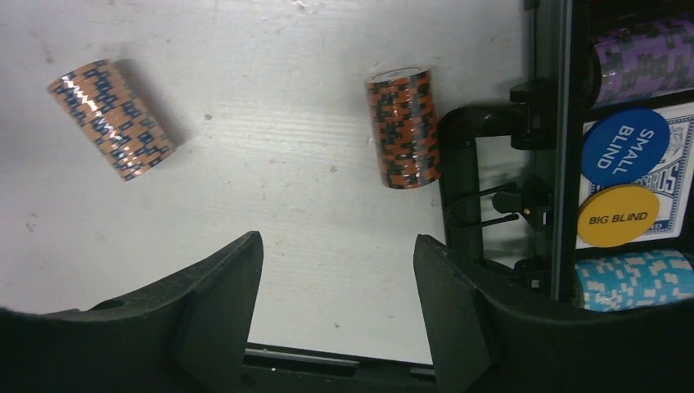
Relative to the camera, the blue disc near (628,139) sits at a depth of 20 centimeters.
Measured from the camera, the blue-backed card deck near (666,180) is 22 centimeters away.
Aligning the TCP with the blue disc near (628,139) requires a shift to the right.
